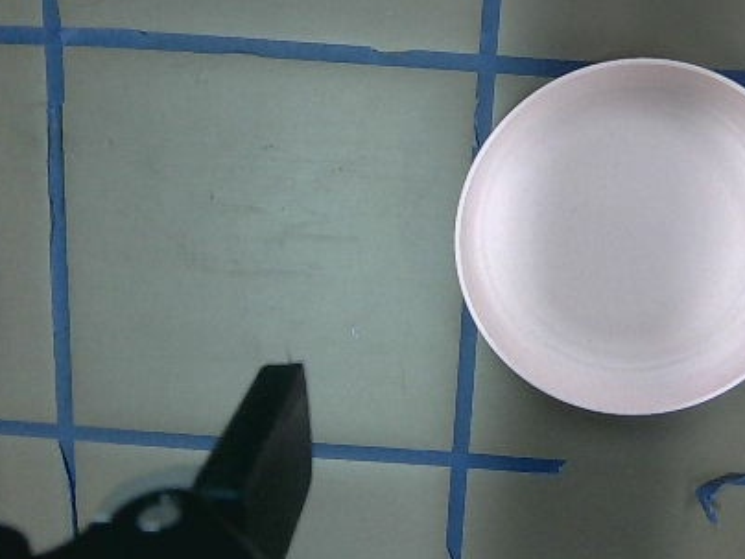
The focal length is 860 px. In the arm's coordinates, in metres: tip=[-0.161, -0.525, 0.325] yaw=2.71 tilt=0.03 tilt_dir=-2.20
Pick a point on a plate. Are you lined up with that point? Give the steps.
Plate: pixel (638, 218)
Spot straight below the gripper: (534, 144)
Gap right in the image ≈ 0.059 m
Gap up in the image ≈ -0.044 m
Image right, in the arm's axes = (cos(yaw), sin(yaw)) = (cos(2.71), sin(2.71)) = (-0.908, 0.418)
Image up, in the arm's axes = (-sin(yaw), cos(yaw)) = (-0.418, -0.908)
Move = gap right × image right + gap up × image up = 0.059 × (-0.908, 0.418) + (-0.044) × (-0.418, -0.908) = (-0.035, 0.065) m
Target = tip + move = (-0.161, -0.525) + (-0.035, 0.065) = (-0.196, -0.460) m
Distance to move = √((-0.035)² + 0.065²) = 0.074 m
Lined up (within 0.02 m)? 0.074 ≥ 0.02, so no
